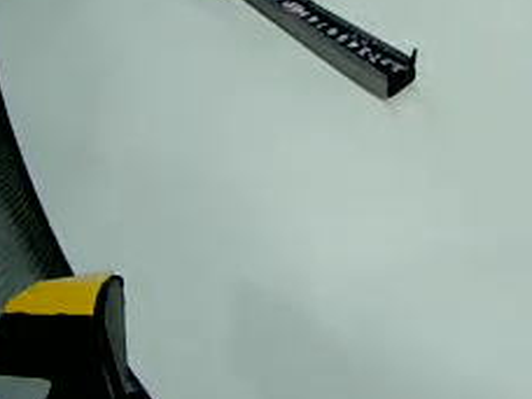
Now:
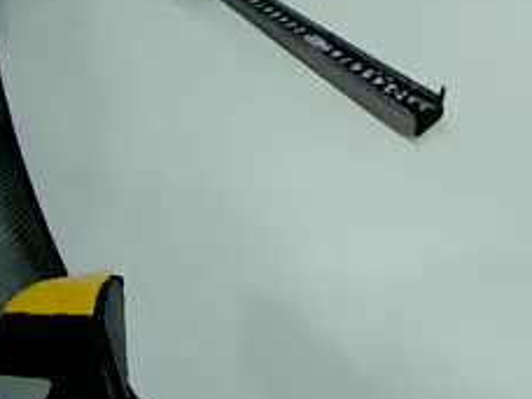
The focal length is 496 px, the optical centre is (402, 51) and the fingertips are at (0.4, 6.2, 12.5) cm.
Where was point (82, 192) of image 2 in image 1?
[76, 175]
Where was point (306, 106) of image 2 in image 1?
[289, 77]
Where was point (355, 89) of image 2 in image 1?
[333, 55]
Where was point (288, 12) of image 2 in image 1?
out of view
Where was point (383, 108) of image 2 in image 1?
[358, 71]
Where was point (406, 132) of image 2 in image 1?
[379, 93]
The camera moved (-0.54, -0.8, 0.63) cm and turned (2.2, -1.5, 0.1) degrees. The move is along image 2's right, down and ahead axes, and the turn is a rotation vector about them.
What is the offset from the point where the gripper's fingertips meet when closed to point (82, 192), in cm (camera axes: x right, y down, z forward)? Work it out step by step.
Match in image 1: (76, 175)
Lens distortion: too large to triangulate
Depth: about 24.2 cm
Right of the camera: about -19.1 cm
Down from the camera: about 8.4 cm
From the fingertips = (right, down, depth) - fingertips = (-19.1, 8.4, 24.2) - (0.4, 6.2, 12.5) = (-19.5, 2.2, 11.7) cm
Would the fingertips close on that exact spot? no
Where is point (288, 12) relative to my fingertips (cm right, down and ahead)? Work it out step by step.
Match in image 1: out of view, so can't triangulate
Depth: about 36.0 cm
Right of the camera: about -8.5 cm
Down from the camera: about -2.9 cm
From the fingertips = (right, down, depth) - fingertips = (-8.5, -2.9, 36.0) - (0.4, 6.2, 12.5) = (-8.9, -9.1, 23.5) cm
Would the fingertips close on that exact spot? no
